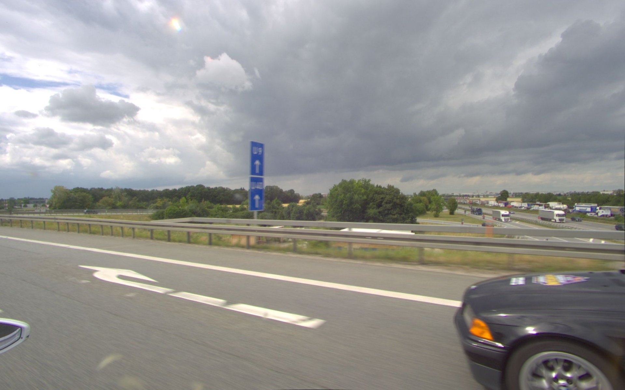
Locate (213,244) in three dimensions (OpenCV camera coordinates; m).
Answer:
(-3.90, 1.64, 12.47)

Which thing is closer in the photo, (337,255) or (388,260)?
(388,260)

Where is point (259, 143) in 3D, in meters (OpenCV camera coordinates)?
(-2.03, -2.09, 12.18)

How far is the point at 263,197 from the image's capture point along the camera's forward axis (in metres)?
12.5

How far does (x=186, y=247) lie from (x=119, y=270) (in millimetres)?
3796

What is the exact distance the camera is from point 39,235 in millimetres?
15118

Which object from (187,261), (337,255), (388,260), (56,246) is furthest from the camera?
(56,246)

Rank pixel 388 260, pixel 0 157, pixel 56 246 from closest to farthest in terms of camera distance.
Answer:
pixel 388 260 → pixel 56 246 → pixel 0 157

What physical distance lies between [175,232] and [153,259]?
6.24 metres

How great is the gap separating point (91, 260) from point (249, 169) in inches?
212

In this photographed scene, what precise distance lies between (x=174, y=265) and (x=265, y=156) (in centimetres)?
578

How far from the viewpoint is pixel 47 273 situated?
6817mm

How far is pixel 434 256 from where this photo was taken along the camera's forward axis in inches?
363

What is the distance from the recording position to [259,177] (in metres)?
12.2

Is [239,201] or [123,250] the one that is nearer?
[123,250]

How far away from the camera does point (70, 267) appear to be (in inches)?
292

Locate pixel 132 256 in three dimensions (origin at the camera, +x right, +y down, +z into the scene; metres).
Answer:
(-5.08, 1.50, 8.99)

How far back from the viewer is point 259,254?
30.9 ft

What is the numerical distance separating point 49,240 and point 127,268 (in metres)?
8.49

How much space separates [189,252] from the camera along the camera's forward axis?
9.72 metres

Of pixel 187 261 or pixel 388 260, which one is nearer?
pixel 187 261

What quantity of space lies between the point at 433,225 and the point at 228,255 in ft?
18.5

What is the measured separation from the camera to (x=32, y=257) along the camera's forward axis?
29.0 ft
